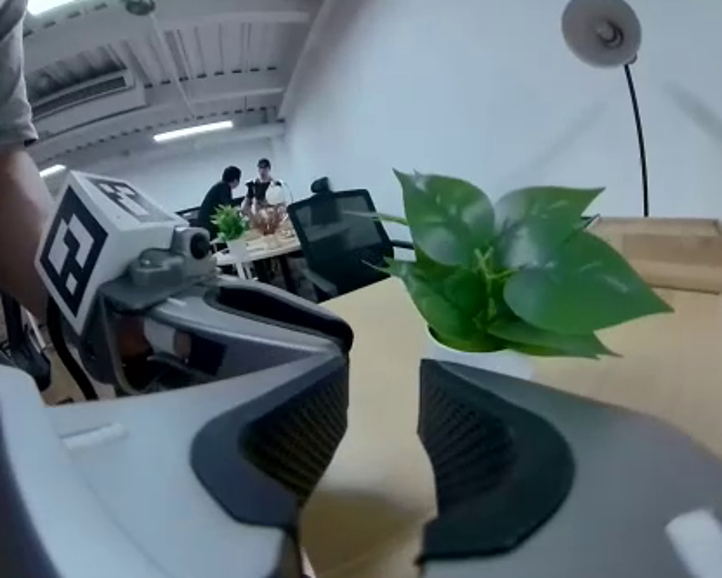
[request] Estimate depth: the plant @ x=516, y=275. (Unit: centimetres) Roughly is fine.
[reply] About 13 centimetres.
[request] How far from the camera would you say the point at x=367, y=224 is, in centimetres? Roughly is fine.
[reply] About 135 centimetres.
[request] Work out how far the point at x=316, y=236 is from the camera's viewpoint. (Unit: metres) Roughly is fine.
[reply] About 1.24 metres.
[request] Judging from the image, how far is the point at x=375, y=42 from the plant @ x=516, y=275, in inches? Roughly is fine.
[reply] About 72 inches.
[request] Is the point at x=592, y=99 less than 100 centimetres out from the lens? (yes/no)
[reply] Yes.
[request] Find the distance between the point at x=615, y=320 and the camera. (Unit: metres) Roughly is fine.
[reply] About 0.09 metres.
